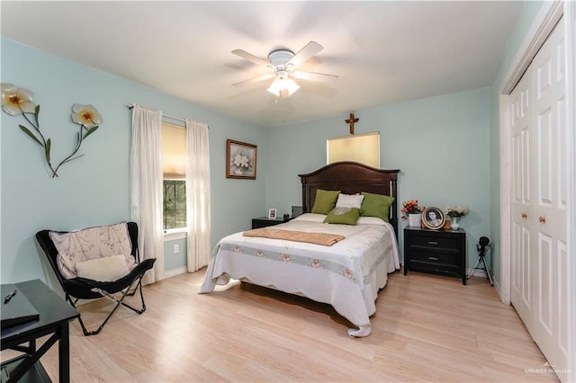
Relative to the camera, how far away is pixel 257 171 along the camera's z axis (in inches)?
198

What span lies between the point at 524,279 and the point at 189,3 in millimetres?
3392

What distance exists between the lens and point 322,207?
412 centimetres

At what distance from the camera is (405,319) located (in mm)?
2262

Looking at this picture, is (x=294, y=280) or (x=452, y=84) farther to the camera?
(x=452, y=84)

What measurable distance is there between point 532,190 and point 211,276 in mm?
3022

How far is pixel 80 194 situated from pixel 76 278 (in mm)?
997

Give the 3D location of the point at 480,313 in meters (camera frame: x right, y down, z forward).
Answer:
(1.78, 1.13, 2.35)

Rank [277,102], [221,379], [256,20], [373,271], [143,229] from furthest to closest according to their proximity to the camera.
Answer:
[277,102], [143,229], [373,271], [256,20], [221,379]

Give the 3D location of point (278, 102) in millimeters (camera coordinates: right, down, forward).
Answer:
(-143, -1343, 3852)

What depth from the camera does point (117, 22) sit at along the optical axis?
2010mm

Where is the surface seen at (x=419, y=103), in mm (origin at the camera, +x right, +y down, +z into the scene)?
(1949, -1297, 3760)

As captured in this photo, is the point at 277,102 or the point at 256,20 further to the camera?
the point at 277,102

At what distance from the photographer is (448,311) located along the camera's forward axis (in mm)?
2400

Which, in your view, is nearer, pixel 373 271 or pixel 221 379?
pixel 221 379

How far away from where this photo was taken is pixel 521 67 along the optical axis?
202cm

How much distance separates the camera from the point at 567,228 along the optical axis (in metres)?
1.28

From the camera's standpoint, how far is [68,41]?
7.41 ft

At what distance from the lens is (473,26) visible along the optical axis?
81.0 inches

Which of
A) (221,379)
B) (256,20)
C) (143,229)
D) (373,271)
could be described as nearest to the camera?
(221,379)

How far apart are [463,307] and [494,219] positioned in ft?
3.86

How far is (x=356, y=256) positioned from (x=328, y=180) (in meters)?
2.35

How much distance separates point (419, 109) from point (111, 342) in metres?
4.46
